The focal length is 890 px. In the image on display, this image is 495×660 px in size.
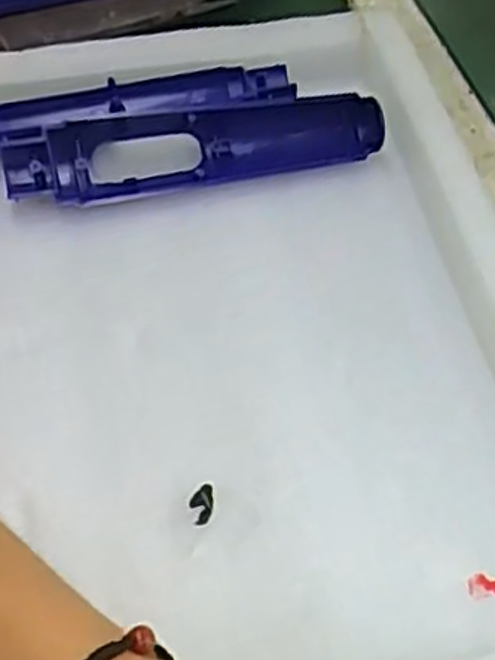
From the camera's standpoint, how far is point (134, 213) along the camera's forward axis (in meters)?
0.420

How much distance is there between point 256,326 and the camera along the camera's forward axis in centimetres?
37.8

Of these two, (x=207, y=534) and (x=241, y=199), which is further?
(x=241, y=199)

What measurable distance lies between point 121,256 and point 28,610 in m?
0.190

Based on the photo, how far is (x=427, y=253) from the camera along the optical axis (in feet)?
1.282

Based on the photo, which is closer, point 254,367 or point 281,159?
point 254,367

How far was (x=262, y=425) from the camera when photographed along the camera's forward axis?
352 mm

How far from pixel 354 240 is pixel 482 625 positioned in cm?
17.4

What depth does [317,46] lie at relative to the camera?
460 mm

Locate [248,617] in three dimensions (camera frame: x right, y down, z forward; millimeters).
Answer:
(0, 100, 307)

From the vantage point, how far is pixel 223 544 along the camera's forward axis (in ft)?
1.060

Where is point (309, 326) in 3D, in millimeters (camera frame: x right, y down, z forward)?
(26, -2, 376)

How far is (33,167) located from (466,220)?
194mm

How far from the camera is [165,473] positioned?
0.339m

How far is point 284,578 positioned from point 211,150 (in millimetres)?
212

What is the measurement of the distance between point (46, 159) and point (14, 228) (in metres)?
0.034

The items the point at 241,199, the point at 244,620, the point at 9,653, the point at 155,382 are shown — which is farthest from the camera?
the point at 241,199

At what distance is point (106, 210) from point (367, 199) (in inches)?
4.73

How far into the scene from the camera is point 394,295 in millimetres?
379

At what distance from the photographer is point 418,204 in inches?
15.96

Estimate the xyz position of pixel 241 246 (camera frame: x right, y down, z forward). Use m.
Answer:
(-0.002, -0.038, 0.403)

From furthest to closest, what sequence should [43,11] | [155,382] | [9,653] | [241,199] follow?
[43,11], [241,199], [155,382], [9,653]

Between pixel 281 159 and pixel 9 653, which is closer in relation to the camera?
pixel 9 653
